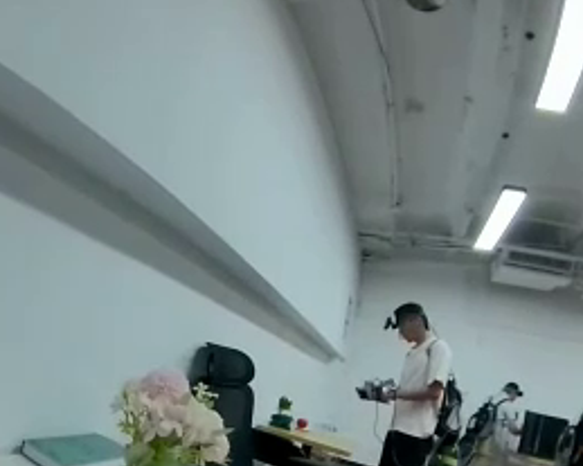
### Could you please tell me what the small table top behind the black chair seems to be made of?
Wood

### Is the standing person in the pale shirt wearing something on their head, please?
Yes, a dark cap.

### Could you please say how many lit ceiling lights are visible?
Two

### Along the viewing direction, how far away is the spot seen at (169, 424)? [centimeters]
about 32 cm

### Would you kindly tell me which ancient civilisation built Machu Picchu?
Machu Picchu was built by the Inca civilisation.

